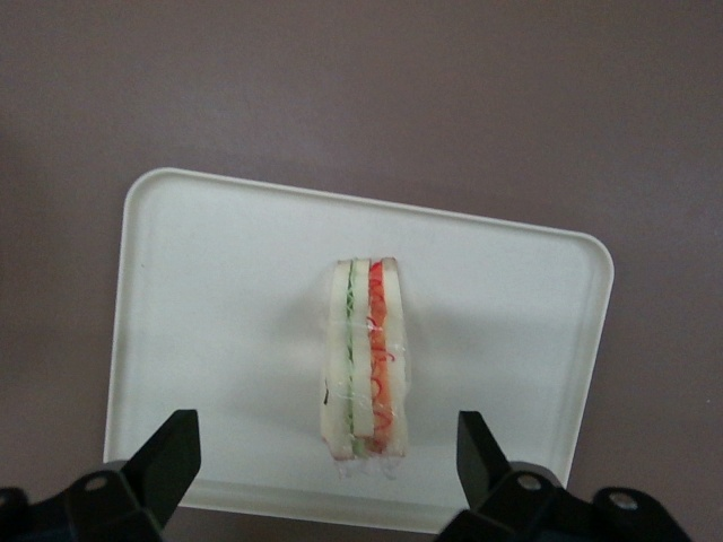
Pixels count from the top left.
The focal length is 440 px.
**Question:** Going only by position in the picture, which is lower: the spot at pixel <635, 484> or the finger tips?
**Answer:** the spot at pixel <635, 484>

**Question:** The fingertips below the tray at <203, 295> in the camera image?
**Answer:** yes

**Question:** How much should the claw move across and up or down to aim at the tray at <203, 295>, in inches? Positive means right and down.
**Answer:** (-4.5, -0.3)

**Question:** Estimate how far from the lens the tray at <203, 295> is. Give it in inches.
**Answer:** 13.5

